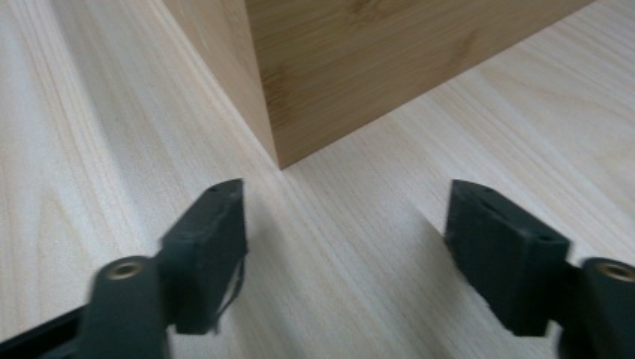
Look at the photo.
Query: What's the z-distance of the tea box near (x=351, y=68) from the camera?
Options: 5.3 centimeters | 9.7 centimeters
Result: 9.7 centimeters
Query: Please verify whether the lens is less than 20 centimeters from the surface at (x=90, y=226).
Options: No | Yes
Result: Yes
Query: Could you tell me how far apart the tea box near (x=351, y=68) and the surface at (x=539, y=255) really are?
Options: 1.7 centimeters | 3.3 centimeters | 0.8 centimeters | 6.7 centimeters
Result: 6.7 centimeters
